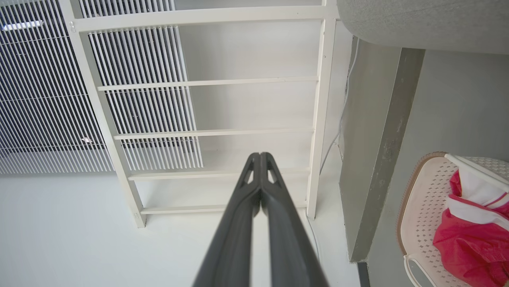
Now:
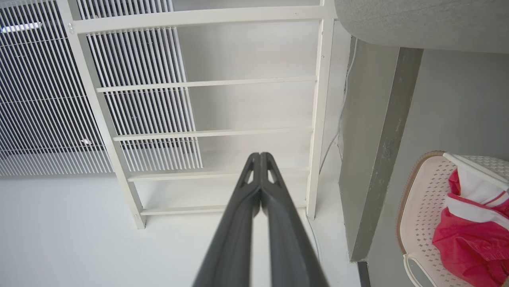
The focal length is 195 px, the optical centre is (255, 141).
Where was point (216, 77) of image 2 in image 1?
[218, 76]
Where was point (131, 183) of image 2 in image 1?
[131, 181]
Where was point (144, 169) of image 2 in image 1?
[144, 168]
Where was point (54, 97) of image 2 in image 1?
[55, 96]
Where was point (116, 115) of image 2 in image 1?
[117, 114]
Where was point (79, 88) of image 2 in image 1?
[80, 86]
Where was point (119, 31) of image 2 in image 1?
[120, 29]
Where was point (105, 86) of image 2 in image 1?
[106, 84]
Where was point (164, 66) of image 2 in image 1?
[165, 65]
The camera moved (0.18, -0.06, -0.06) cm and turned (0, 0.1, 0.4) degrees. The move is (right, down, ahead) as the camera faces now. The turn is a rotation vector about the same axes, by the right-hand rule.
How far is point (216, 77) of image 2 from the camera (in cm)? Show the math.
In image 1: (218, 76)
Lens distortion: small
Without the rotation = (218, 76) rotated by (0, -0.1, -0.4) degrees = (217, 76)
Shift in x = 217 - 216 = 1 px, too small to triangulate
Depth ~ 92.5 cm
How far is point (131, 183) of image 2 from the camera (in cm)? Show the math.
In image 1: (131, 181)
Lens distortion: small
Without the rotation = (131, 181) rotated by (0, -0.1, -0.4) degrees = (131, 182)
Shift in y = 182 - 183 = -1 px, too small to triangulate
Depth ~ 88.4 cm
